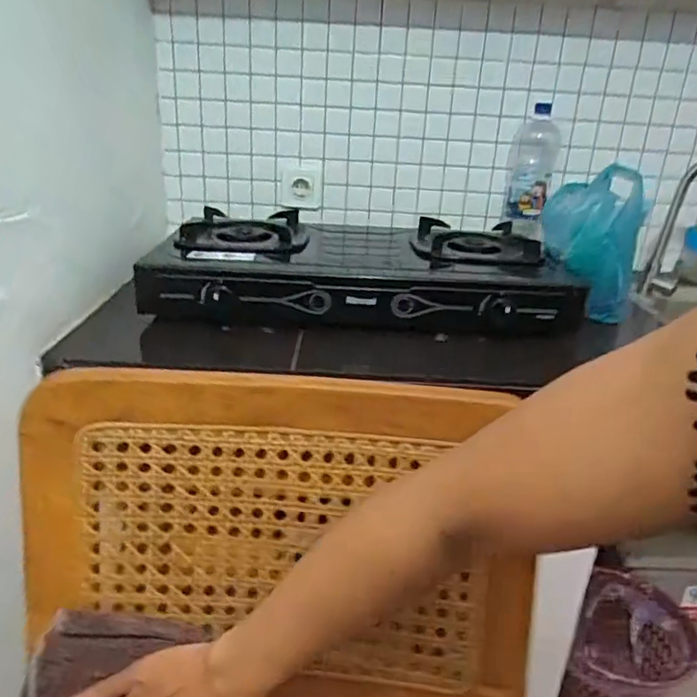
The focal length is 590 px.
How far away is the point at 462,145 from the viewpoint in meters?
1.20

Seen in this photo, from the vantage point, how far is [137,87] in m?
1.22

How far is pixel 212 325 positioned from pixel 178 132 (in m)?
0.59

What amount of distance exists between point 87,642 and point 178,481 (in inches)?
5.06

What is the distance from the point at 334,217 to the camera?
4.265 ft

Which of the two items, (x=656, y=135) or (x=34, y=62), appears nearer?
(x=656, y=135)

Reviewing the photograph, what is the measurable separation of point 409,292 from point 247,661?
1.859ft

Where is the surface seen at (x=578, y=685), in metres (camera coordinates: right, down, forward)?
(0.430, 0.629, 1.094)

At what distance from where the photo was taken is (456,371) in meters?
0.93

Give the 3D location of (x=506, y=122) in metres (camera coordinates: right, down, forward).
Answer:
(0.314, -0.449, 1.164)

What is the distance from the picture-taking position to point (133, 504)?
1.394 ft

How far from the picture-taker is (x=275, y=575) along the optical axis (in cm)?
44.0

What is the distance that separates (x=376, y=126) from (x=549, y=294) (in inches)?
22.75

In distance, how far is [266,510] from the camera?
1.419 ft

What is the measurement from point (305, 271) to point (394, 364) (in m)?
0.20

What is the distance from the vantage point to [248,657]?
0.38 metres

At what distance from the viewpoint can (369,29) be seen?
1.07 meters

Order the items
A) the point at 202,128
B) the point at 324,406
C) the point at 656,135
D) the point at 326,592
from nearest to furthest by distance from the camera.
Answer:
the point at 326,592 → the point at 324,406 → the point at 656,135 → the point at 202,128

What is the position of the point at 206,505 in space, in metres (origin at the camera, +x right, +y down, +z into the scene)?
(-0.104, 0.115, 0.430)

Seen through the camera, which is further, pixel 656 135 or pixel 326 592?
pixel 656 135

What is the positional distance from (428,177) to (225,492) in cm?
95.2

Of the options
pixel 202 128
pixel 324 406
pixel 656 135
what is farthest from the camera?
pixel 202 128

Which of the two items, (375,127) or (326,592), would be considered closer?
(326,592)
